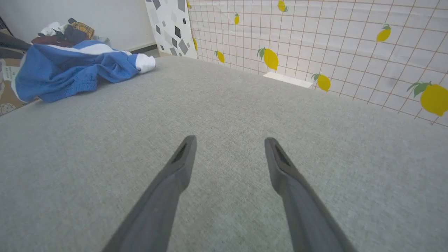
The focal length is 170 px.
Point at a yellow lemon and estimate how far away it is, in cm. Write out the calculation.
Pixel: (271, 60)
Endpoints: (260, 49), (277, 66)
Span in the image = √((277 - 260)² + (66 - 49)²) = 24 px
Actual span ≈ 12.0 cm
Depth = focal length × actual span / span in the image = 170 × 12.0 / 24 = 85.0 cm
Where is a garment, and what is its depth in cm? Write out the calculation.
Pixel: (78, 25)
Endpoints: (76, 21), (92, 36)
Span in the image = √((92 - 76)² + (36 - 21)²) = 22 px
Actual span ≈ 12.8 cm
Depth = focal length × actual span / span in the image = 170 × 12.8 / 22 = 98.9 cm
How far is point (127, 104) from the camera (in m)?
0.26
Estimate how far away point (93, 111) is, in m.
0.25
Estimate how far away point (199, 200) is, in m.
0.13
